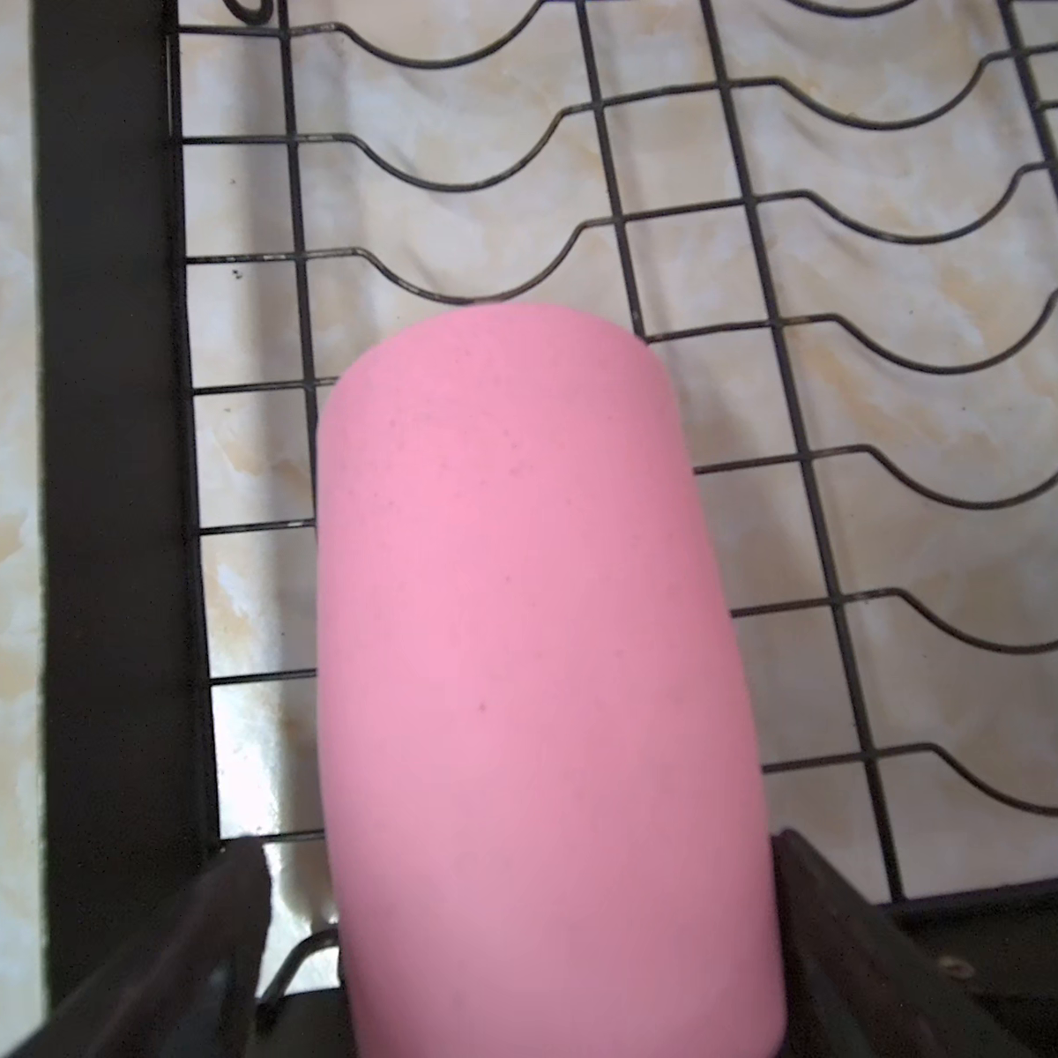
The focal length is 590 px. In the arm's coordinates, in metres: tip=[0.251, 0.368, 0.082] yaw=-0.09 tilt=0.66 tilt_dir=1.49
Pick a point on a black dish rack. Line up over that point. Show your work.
Black dish rack: pixel (129, 740)
Spot straight below the gripper: (502, 870)
Gap right in the picture ≈ -0.078 m
Gap up in the picture ≈ 0.016 m
Picture right, in the arm's axes = (cos(yaw), sin(yaw)) = (cos(-0.09), sin(-0.09)) = (0.996, -0.090)
Picture up, in the arm's axes = (-sin(yaw), cos(yaw)) = (0.090, 0.996)
Move = gap right × picture right + gap up × picture up = -0.078 × (0.996, -0.090) + 0.016 × (0.090, 0.996) = (-0.076, 0.023) m
Target = tip + move = (0.251, 0.368) + (-0.076, 0.023) = (0.175, 0.391) m
Distance to move = √((-0.076)² + 0.023²) = 0.079 m
Lined up already (within 0.02 m)? 0.079 ≥ 0.02, so no
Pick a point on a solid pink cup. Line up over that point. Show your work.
Solid pink cup: pixel (540, 777)
Spot straight below the gripper: (502, 870)
Gap right in the picture ≈ 0.006 m
Gap up in the picture ≈ 0.017 m
Picture right, in the arm's axes = (cos(yaw), sin(yaw)) = (cos(-0.09), sin(-0.09)) = (0.996, -0.090)
Picture up, in the arm's axes = (-sin(yaw), cos(yaw)) = (0.090, 0.996)
Move = gap right × picture right + gap up × picture up = 0.006 × (0.996, -0.090) + 0.017 × (0.090, 0.996) = (0.008, 0.016) m
Target = tip + move = (0.251, 0.368) + (0.008, 0.016) = (0.259, 0.384) m
Distance to move = √(0.008² + 0.016²) = 0.018 m
Lined up already (within 0.02 m)? 0.018 < 0.02, so yes
